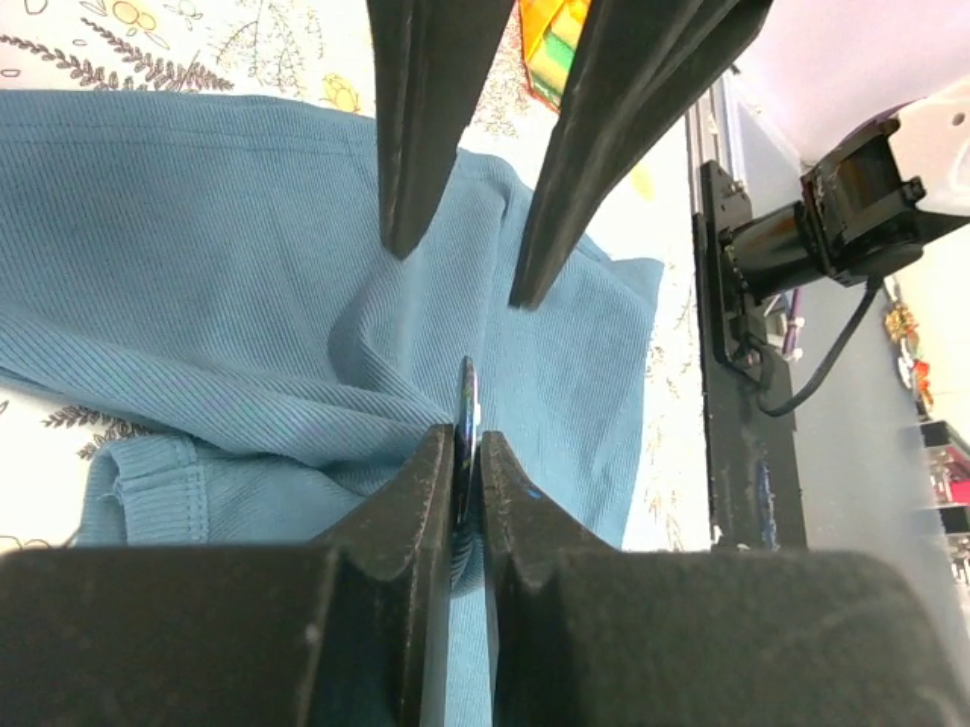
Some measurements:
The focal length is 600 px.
- How far do the arm's fingertips sit from the garment at column 203, row 288?
1) 18.5 centimeters
2) 10.8 centimeters
- 2)
